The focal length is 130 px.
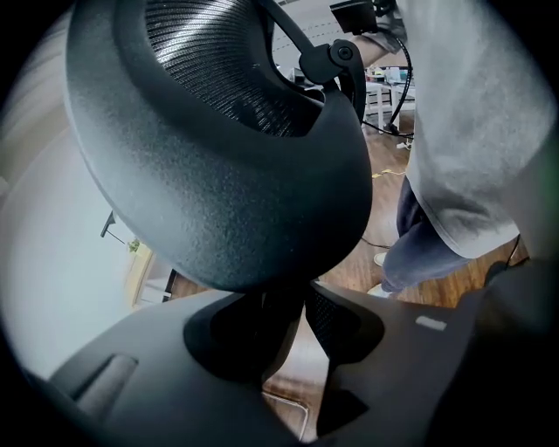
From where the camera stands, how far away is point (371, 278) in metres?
0.749

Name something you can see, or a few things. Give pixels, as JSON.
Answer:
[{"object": "backrest", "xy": [228, 175]}]

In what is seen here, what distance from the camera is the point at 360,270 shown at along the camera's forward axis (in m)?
0.816
